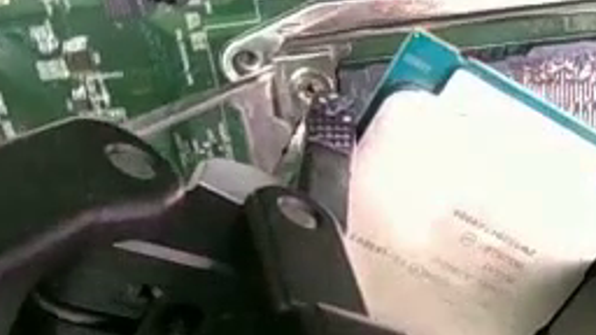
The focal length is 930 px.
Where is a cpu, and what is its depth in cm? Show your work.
Location: (473, 219)
Edge pixels: (351, 154), (574, 288)
Size in the image = √((574 - 351)² + (288 - 154)²) = 260 px
Real size ≈ 4.3 cm
Depth = focal length × real size / size in the image = 930 × 4.3 / 260 = 15.4 cm
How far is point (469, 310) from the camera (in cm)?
15.4
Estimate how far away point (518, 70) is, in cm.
17.5
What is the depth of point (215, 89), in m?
0.177
